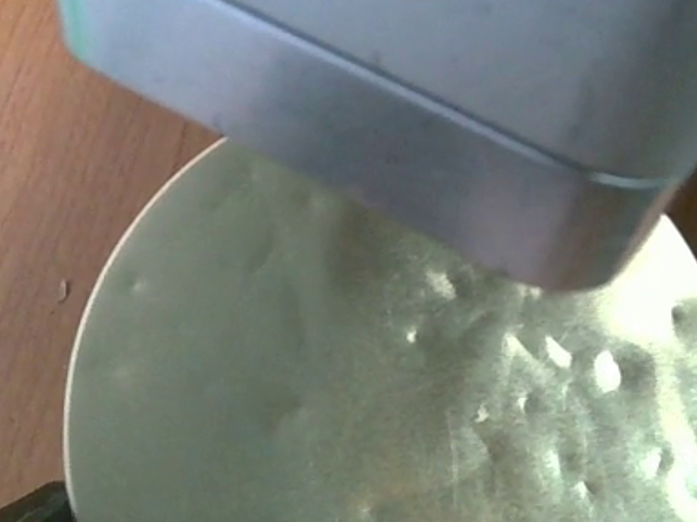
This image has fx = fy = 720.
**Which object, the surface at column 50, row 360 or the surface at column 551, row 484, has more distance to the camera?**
the surface at column 50, row 360

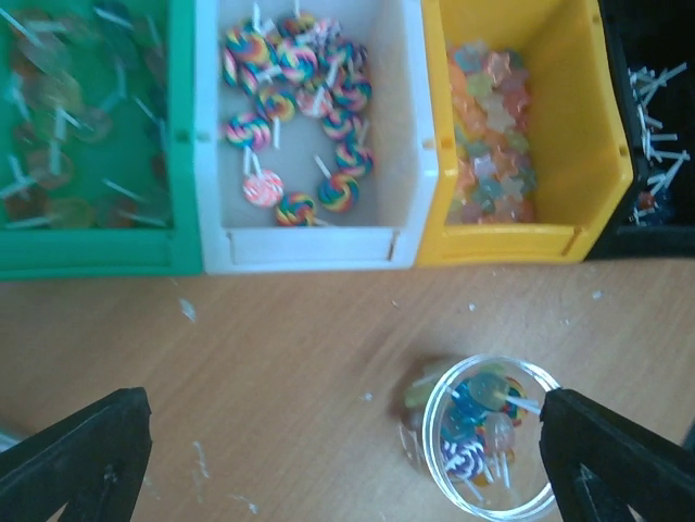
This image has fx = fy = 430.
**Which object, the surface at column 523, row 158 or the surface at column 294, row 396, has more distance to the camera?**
the surface at column 523, row 158

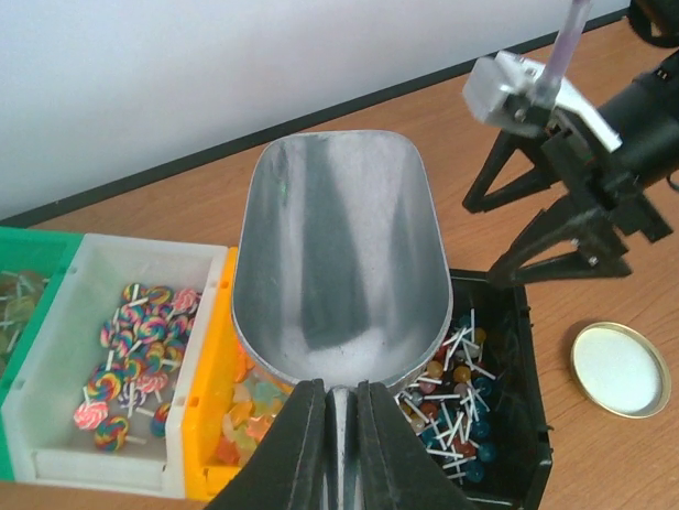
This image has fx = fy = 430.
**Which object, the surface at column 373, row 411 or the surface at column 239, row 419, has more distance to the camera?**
the surface at column 239, row 419

